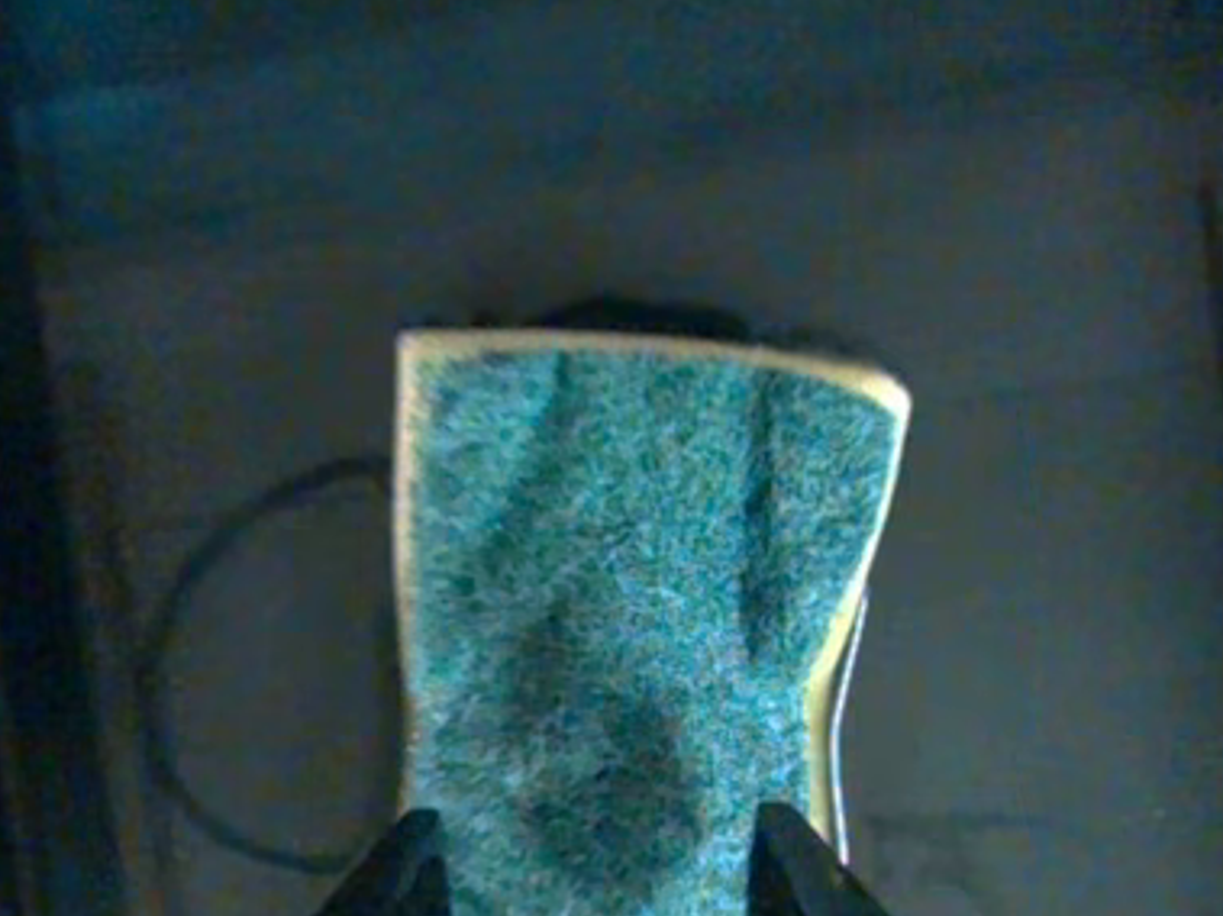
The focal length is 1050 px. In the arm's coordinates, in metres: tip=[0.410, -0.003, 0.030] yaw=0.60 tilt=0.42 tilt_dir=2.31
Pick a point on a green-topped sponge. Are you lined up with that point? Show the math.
Green-topped sponge: at (637, 585)
Going straight down, the gripper lands at: (606, 807)
Error right in the picture ≈ 0.003 m
Error up in the picture ≈ 0.024 m
Picture right, in the arm's axes = (cos(yaw), sin(yaw)) = (cos(0.60), sin(0.60)) = (0.825, 0.565)
Picture up, in the arm's axes = (-sin(yaw), cos(yaw)) = (-0.565, 0.825)
Move = error right × picture right + error up × picture up = 0.003 × (0.825, 0.565) + 0.024 × (-0.565, 0.825) = (-0.011, 0.021) m
New position = tip + move = (0.410, -0.003) + (-0.011, 0.021) = (0.399, 0.018) m
Distance to move = √((-0.011)² + 0.021²) = 0.024 m
Lined up (within 0.02 m)? 0.024 ≥ 0.02, so no
